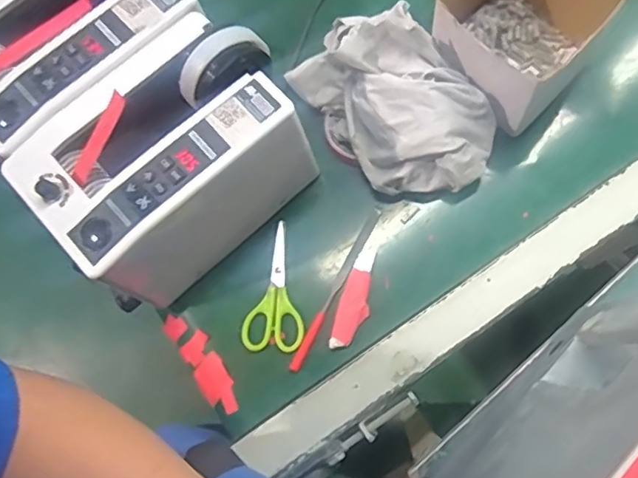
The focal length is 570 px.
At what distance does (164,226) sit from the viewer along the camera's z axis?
0.526m

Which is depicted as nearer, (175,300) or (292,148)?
(292,148)

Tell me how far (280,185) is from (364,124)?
0.102 m

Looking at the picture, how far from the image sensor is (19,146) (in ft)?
1.633

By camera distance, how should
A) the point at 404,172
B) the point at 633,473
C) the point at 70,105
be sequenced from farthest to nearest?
the point at 404,172 → the point at 70,105 → the point at 633,473

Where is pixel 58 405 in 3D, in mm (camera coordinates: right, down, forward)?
(-148, 96, 355)

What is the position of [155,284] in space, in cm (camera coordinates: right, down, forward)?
(-15.1, 4.3, 56.6)

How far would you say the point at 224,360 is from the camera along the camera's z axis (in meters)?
0.570

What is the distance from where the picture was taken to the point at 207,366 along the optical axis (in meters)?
0.574

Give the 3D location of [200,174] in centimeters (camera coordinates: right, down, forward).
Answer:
(-9.0, -5.0, 46.4)

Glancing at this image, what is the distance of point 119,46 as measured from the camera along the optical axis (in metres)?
0.505

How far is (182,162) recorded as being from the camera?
18.62 inches

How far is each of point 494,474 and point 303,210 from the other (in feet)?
1.062

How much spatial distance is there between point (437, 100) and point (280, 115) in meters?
0.146

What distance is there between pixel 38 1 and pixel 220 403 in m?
0.388

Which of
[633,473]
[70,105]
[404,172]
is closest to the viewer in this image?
[633,473]

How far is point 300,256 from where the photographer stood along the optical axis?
59.2 cm

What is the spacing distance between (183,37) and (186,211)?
153 mm

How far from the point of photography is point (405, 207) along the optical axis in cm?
58.4

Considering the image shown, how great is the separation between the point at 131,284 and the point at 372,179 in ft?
0.802

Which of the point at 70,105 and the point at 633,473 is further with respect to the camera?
the point at 70,105

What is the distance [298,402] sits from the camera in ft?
1.809
